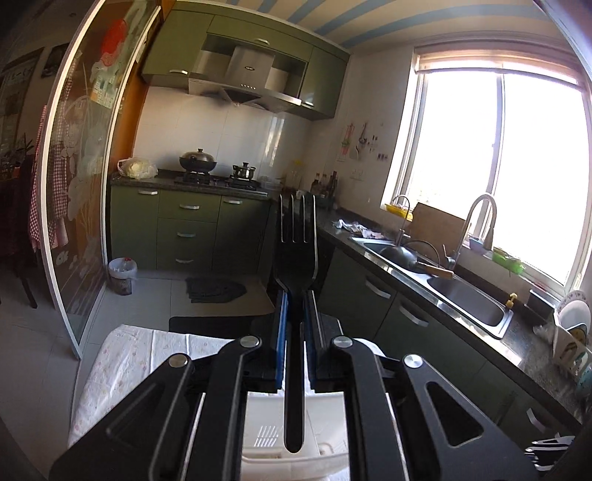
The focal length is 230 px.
Query: Does the sink at (462,296) appear deeper in the image than the floor bin at (122,275)? (Y/N)
Result: N.
Query: Say how far the sink at (462,296) is from the black plastic fork at (297,252). A rough figure will do. Tell me briefly.
Result: Close to 1.1m.
Query: Between pixel (140,210) and the black plastic fork at (297,252), what's closest to the camera? Tell me briefly.
Result: the black plastic fork at (297,252)
Query: distance camera pixel (106,216)
A rough figure will do. Tell me briefly.
Result: Roughly 1.2m from the viewpoint.
Query: How far is the floor bin at (122,275) from the white plastic utensil bin at (329,436)? A rough figure will do. Tell me briefly.
Result: Somewhere around 1.6m.
